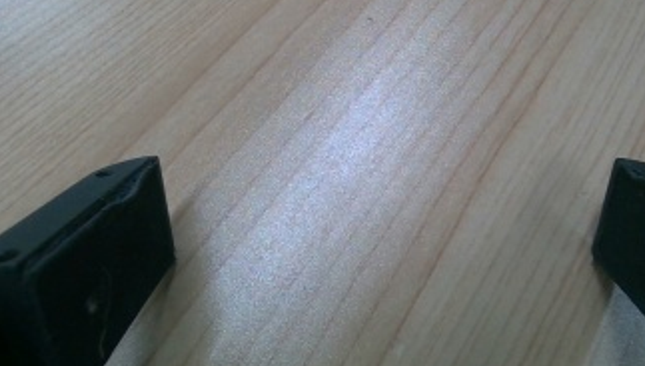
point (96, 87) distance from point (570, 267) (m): 0.12
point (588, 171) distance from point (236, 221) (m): 0.09
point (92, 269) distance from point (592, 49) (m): 0.13
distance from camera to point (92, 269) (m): 0.07
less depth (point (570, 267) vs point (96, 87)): point (570, 267)
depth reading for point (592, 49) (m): 0.11
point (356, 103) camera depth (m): 0.11
